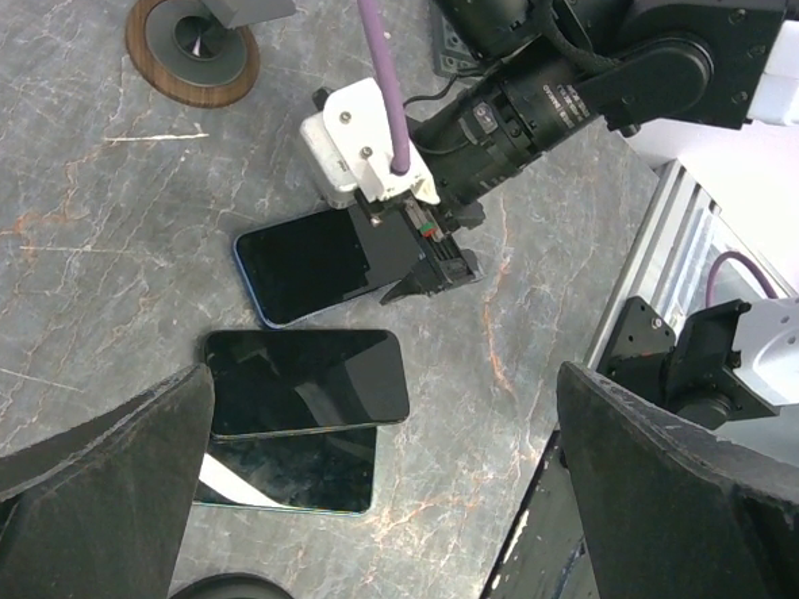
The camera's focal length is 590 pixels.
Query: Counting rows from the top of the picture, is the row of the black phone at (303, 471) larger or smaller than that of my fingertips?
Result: larger
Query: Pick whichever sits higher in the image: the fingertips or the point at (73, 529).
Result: the fingertips
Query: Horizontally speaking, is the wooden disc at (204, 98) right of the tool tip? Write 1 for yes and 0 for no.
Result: 0
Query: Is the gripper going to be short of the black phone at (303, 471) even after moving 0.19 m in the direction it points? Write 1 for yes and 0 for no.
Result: 0
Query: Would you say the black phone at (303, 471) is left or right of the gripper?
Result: left
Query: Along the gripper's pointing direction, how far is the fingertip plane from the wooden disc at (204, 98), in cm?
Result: 29.8
